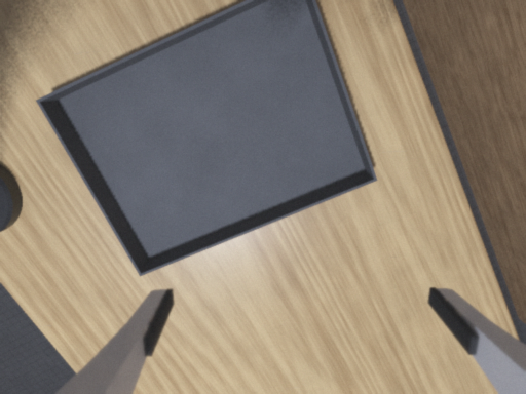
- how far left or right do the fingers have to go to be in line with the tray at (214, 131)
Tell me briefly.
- For the tray: 0.062 m to the left.
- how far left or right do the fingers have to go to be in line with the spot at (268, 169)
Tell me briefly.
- For the spot at (268, 169): 0.004 m to the left.
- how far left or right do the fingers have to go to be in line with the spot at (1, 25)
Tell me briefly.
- For the spot at (1, 25): 0.265 m to the left.
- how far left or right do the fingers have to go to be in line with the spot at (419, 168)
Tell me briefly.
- For the spot at (419, 168): 0.163 m to the right.
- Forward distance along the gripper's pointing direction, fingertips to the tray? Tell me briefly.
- 0.298 m more.
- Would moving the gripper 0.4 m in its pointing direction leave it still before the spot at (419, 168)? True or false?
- false
